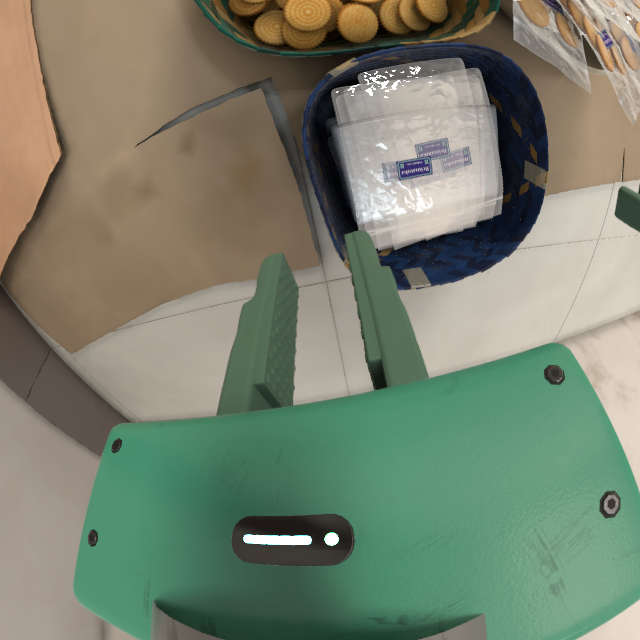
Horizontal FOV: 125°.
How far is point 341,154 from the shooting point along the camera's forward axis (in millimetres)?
235

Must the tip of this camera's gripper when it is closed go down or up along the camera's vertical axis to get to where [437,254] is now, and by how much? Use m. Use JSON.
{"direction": "up", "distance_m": 0.042}

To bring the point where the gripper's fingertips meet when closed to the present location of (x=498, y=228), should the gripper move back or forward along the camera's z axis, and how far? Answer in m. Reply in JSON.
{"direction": "forward", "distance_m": 0.156}

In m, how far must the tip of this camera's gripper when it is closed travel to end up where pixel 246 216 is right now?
0.243

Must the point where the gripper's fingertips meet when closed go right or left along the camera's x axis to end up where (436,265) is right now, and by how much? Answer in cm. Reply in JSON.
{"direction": "right", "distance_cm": 13.2}

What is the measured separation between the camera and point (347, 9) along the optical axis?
0.155 meters

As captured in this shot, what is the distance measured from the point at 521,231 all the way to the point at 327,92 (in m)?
0.261

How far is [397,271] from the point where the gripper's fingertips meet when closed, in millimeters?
197

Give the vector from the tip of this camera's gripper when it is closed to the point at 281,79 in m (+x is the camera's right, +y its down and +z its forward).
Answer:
(-0.041, -0.223, 0.098)

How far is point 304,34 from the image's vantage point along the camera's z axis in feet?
0.586

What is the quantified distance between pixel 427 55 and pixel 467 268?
0.745ft

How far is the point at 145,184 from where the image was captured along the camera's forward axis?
0.299 m

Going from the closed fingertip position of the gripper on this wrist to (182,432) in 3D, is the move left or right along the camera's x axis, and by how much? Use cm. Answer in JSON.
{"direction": "left", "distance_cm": 2.9}

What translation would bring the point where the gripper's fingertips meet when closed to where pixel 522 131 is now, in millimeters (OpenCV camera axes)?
(207, -157, 63)

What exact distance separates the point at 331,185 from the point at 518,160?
0.718 ft

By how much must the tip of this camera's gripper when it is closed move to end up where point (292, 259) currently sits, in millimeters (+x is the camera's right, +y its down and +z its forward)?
(-37, -47, 253)

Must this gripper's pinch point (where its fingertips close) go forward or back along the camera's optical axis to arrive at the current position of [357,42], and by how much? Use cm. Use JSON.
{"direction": "forward", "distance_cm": 4.4}

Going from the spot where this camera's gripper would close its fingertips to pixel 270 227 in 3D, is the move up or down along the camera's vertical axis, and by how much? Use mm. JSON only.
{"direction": "up", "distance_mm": 83}

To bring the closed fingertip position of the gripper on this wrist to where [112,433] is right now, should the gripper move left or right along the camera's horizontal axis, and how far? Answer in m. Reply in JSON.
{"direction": "left", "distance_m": 0.053}

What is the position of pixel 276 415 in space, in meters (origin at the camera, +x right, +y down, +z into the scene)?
(-0.008, 0.018, 0.052)
